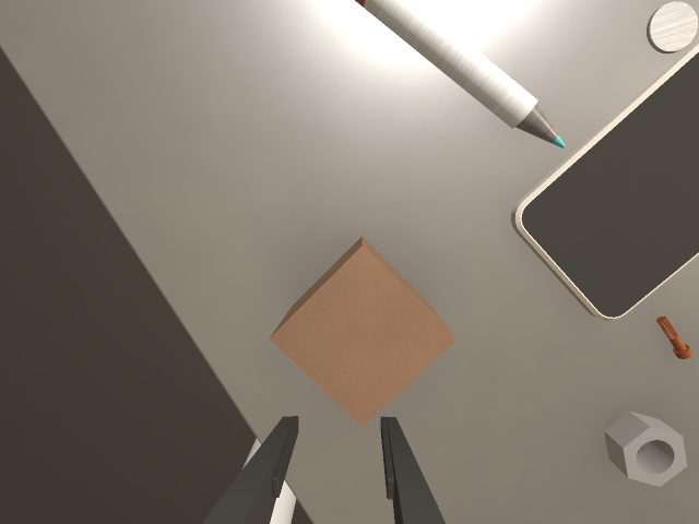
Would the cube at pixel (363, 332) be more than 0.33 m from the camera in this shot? no
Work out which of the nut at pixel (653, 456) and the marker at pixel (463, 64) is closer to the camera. the marker
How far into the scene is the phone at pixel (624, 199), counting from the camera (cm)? 16 cm
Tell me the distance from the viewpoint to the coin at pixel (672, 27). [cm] 16 cm
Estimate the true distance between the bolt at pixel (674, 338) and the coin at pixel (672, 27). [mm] 130 mm
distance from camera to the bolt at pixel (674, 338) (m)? 0.17 m
